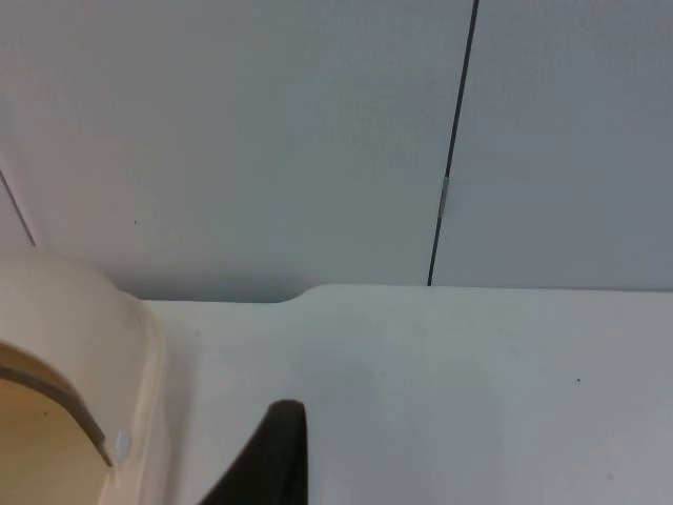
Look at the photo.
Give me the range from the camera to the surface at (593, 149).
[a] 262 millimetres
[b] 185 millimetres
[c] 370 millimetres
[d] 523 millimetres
d
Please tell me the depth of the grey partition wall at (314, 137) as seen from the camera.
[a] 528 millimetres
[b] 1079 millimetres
a
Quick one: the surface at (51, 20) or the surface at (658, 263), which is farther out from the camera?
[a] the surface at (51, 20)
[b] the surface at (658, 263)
b
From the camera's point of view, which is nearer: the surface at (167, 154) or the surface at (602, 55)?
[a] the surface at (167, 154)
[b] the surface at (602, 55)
b
